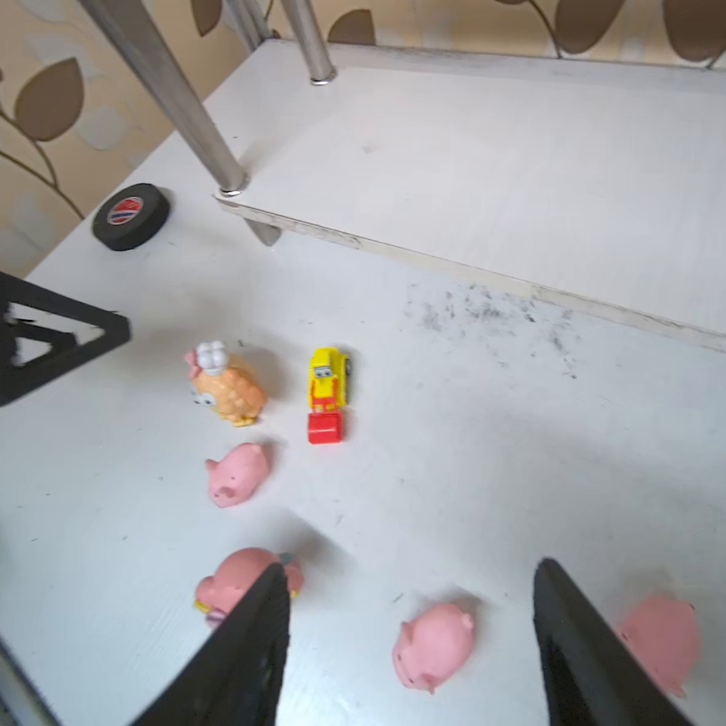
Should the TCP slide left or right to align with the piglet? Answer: Right.
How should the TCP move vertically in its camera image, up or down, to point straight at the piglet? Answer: Down.
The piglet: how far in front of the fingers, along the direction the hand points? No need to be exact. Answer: 7 centimetres.
